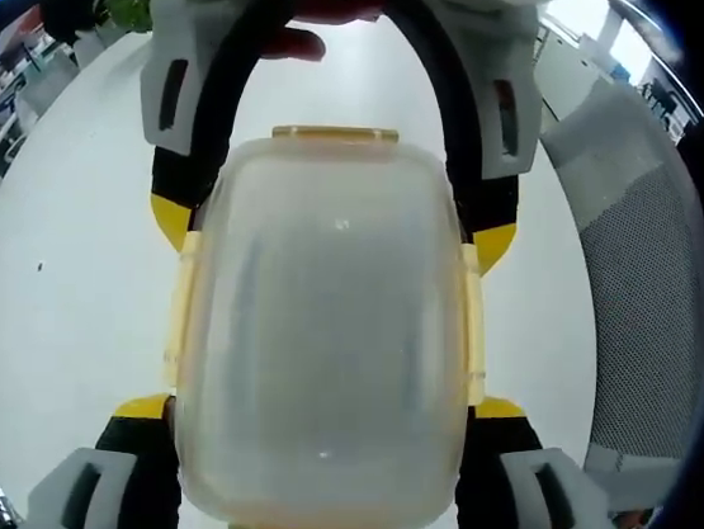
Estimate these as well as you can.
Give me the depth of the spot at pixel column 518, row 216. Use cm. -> 19.9 cm.
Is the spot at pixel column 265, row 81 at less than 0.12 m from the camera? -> No.
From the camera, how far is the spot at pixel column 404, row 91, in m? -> 0.249 m.
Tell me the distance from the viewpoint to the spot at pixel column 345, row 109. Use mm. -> 228 mm.
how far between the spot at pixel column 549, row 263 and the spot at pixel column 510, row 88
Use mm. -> 188 mm.
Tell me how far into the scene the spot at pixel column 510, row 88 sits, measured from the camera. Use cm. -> 5.4 cm.
